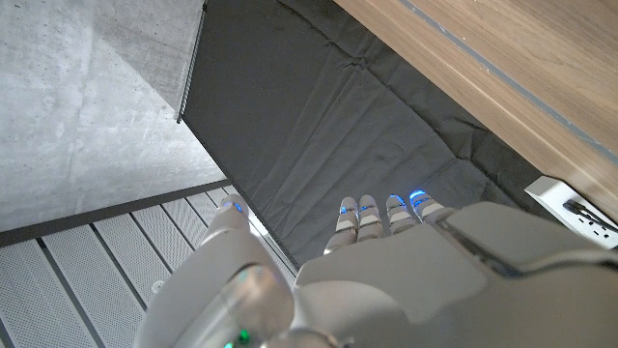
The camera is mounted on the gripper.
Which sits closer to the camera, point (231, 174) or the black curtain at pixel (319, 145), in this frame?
the black curtain at pixel (319, 145)
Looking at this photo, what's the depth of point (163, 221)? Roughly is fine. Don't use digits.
one hundred fifty-four centimetres
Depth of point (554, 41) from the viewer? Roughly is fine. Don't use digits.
eighteen centimetres
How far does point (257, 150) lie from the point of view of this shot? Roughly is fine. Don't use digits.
one hundred centimetres
